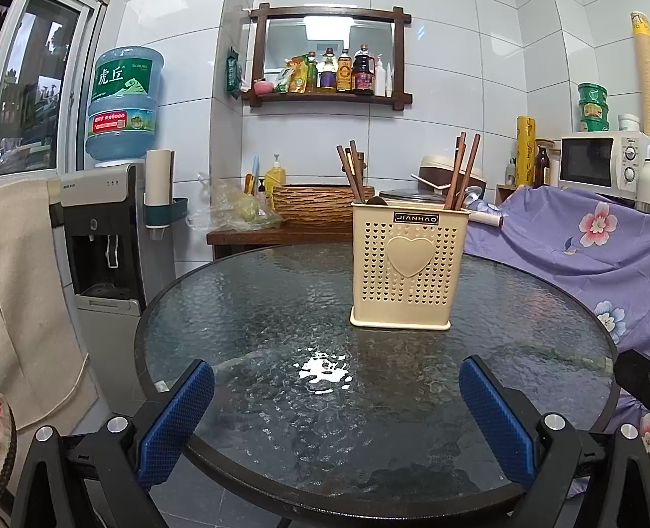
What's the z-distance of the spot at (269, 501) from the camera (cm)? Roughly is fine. 15 centimeters
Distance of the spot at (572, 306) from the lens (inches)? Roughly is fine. 17 inches
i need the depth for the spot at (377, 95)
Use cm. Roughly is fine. 120 centimeters
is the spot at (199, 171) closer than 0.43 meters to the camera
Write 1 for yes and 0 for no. 0
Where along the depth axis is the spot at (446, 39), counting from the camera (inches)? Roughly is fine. 46 inches
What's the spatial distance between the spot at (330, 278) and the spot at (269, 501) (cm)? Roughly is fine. 44 centimeters
